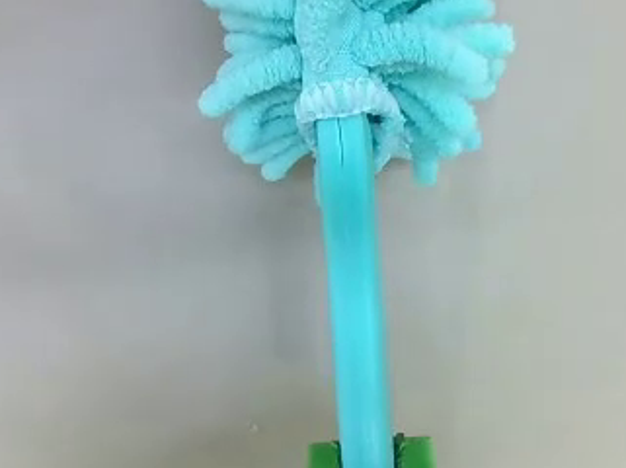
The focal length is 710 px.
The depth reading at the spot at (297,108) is 12 centimetres.
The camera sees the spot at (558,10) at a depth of 24 centimetres.
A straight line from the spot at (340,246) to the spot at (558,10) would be 16 centimetres long.
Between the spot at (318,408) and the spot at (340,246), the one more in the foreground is the spot at (340,246).
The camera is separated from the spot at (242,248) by 24 centimetres.
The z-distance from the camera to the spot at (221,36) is 23 centimetres.
